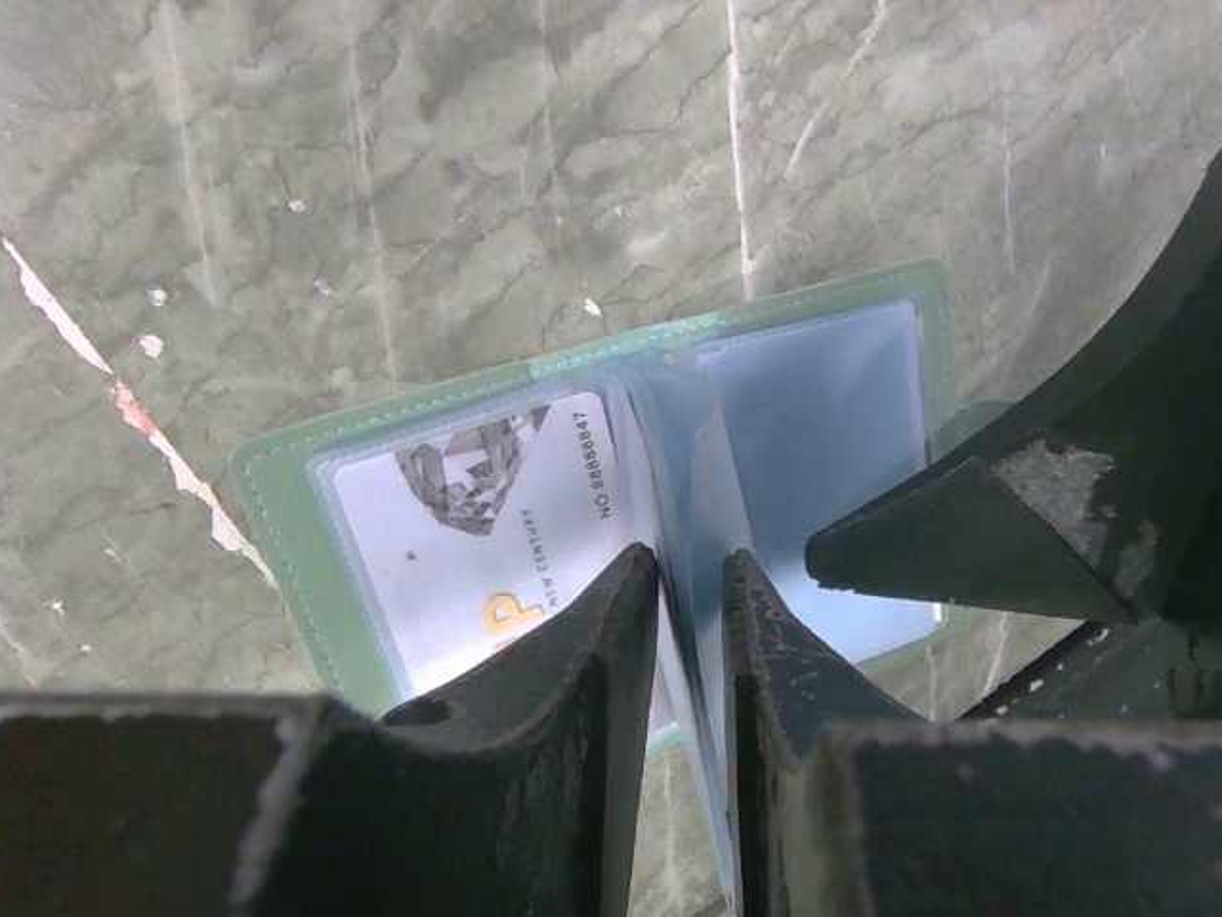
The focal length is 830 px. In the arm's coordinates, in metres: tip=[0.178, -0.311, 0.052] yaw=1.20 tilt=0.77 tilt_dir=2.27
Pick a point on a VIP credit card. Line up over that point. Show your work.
VIP credit card: pixel (485, 507)
Spot straight below the gripper: (616, 499)
Offset right in the picture ≈ -0.029 m
Offset up in the picture ≈ 0.000 m
Picture right, in the arm's axes = (cos(yaw), sin(yaw)) = (cos(1.20), sin(1.20)) = (0.362, 0.932)
Picture up, in the arm's axes = (-sin(yaw), cos(yaw)) = (-0.932, 0.362)
Move = offset right * picture right + offset up * picture up = -0.029 * (0.362, 0.932) + 0.000 * (-0.932, 0.362) = (-0.010, -0.027) m
Target = tip + move = (0.178, -0.311) + (-0.010, -0.027) = (0.168, -0.338) m
Length of the move = sqrt((-0.010)^2 + (-0.027)^2) = 0.029 m
Lined up before the move (within 0.02 m)? 0.029 >= 0.02, so no
